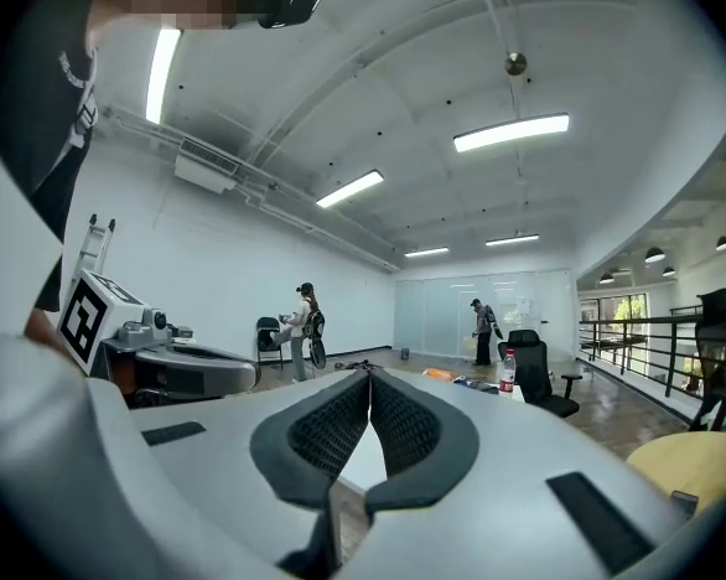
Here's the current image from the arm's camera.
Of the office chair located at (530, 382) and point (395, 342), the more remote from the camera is point (395, 342).
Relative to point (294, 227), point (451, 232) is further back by 107 centimetres.
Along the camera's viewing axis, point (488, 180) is 290 centimetres out.
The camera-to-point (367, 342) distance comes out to 558 centimetres.
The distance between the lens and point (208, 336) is 272 centimetres.
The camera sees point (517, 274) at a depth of 422 centimetres.
